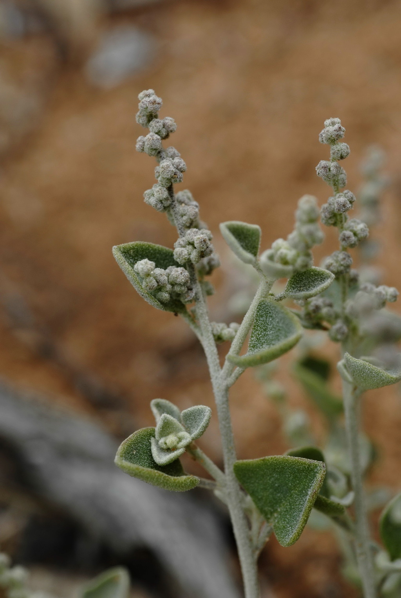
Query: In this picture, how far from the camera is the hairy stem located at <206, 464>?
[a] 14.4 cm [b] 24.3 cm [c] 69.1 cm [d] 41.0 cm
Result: [a]
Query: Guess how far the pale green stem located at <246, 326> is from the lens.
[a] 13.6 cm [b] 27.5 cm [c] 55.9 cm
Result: [a]
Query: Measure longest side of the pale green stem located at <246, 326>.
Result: 1.6 cm.
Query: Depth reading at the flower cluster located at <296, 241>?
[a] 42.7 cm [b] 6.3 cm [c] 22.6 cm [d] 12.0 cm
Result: [d]
